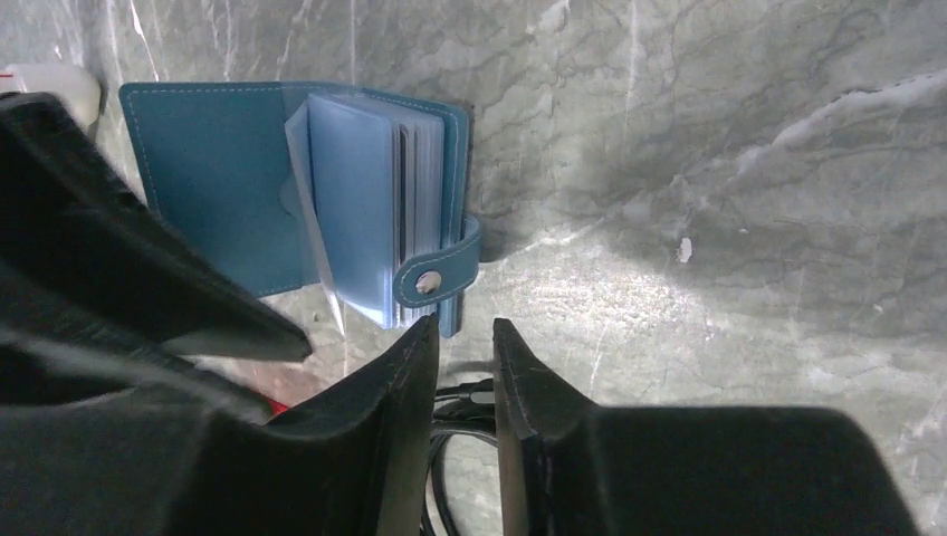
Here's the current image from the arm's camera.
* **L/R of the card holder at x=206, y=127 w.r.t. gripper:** Left.
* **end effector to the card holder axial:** 0.078 m.
